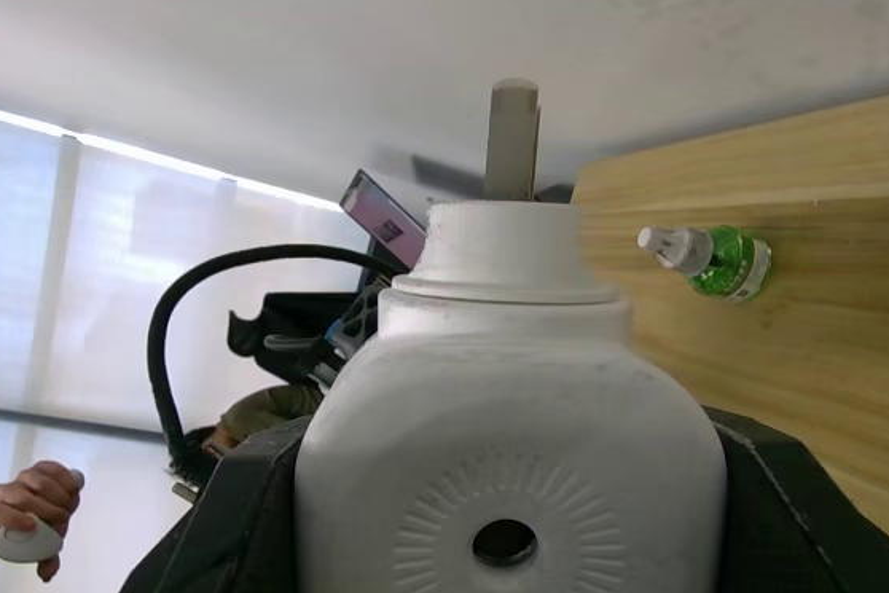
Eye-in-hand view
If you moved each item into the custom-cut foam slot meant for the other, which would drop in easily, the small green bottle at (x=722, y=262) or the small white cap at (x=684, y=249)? the small white cap
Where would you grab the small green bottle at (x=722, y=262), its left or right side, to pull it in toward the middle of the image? left
